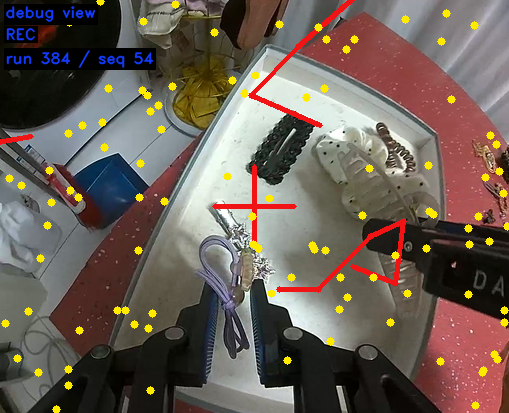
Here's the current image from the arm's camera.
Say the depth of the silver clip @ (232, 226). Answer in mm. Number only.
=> 168
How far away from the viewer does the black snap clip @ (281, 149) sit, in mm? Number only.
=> 193
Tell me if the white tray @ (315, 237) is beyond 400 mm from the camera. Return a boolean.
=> false
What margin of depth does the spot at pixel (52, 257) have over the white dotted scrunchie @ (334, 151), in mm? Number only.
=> 443
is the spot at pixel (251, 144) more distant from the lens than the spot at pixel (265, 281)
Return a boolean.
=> true
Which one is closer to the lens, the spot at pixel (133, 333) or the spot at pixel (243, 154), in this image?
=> spot at pixel (133, 333)
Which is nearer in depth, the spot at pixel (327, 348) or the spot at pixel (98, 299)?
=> spot at pixel (327, 348)
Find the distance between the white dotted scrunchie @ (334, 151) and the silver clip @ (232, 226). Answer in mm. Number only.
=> 100
